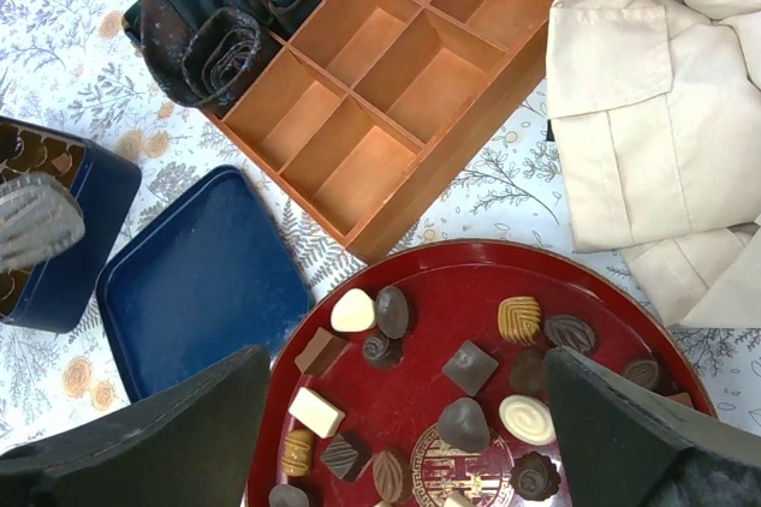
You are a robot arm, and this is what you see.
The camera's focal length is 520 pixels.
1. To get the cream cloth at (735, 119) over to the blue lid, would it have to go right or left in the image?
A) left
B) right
A
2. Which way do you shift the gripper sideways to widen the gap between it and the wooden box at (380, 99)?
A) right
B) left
A
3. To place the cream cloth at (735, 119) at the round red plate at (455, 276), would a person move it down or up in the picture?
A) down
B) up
A
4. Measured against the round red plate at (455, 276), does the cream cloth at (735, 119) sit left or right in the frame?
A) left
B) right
B
